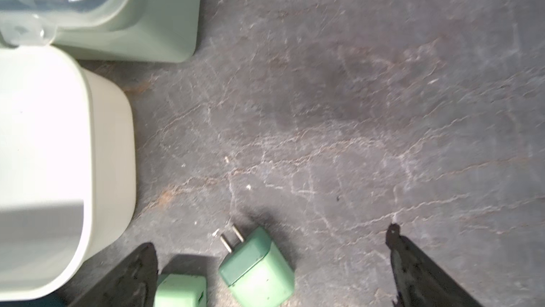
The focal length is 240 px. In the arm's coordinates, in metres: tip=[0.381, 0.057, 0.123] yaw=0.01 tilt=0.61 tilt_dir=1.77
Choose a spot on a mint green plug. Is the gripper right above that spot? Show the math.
Mint green plug: pixel (256, 272)
Going straight down, the gripper lands at: (290, 210)
Offset right in the image ~ -0.023 m
Offset up in the image ~ -0.038 m
Image right, in the arm's axes = (cos(yaw), sin(yaw)) = (cos(0.01), sin(0.01)) = (1.000, 0.010)
Image up, in the arm's axes = (-sin(yaw), cos(yaw)) = (-0.010, 1.000)
Move = offset right * image right + offset up * image up = -0.023 * (1.000, 0.010) + (-0.038) * (-0.010, 1.000) = (-0.023, -0.038) m
Target = tip + move = (0.381, 0.057) + (-0.023, -0.038) = (0.358, 0.019) m
Distance to move = sqrt((-0.023)**2 + (-0.038)**2) = 0.044 m
Lined up (within 0.02 m)? 0.044 >= 0.02, so no
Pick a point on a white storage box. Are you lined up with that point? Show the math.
White storage box: pixel (33, 147)
Going straight down, the gripper lands at: (290, 210)
Offset right in the image ~ -0.253 m
Offset up in the image ~ 0.048 m
Image right, in the arm's axes = (cos(yaw), sin(yaw)) = (cos(0.01), sin(0.01)) = (1.000, 0.010)
Image up, in the arm's axes = (-sin(yaw), cos(yaw)) = (-0.010, 1.000)
Move = offset right * image right + offset up * image up = -0.253 * (1.000, 0.010) + 0.048 * (-0.010, 1.000) = (-0.253, 0.045) m
Target = tip + move = (0.381, 0.057) + (-0.253, 0.045) = (0.128, 0.102) m
Distance to move = sqrt((-0.253)**2 + 0.045**2) = 0.257 m
Lined up (within 0.02 m)? 0.257 >= 0.02, so no
